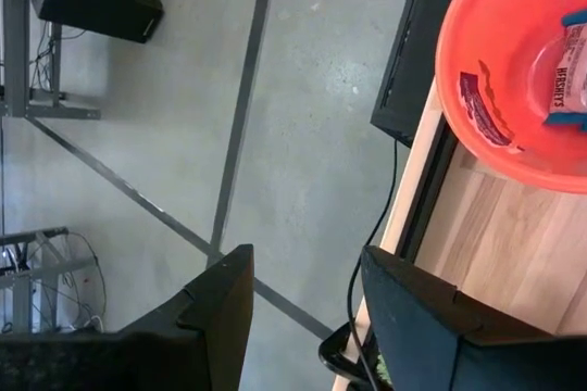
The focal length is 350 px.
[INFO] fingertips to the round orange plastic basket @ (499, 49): 10.9 inches
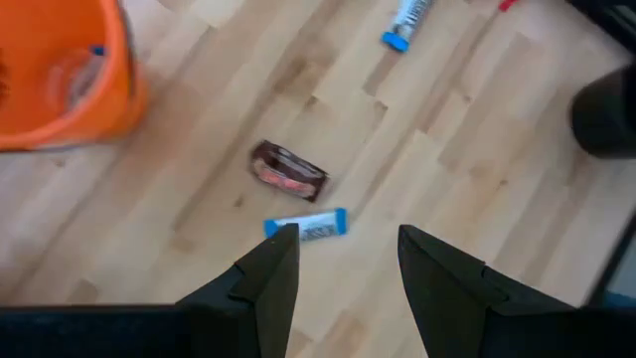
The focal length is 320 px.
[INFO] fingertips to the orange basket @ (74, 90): 14.7 inches
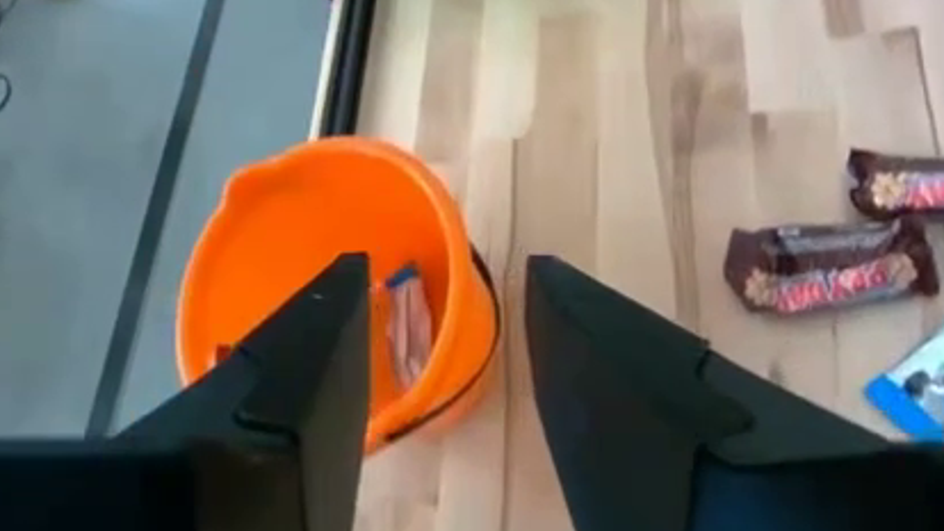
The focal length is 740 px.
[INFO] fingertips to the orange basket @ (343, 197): 12.5 inches
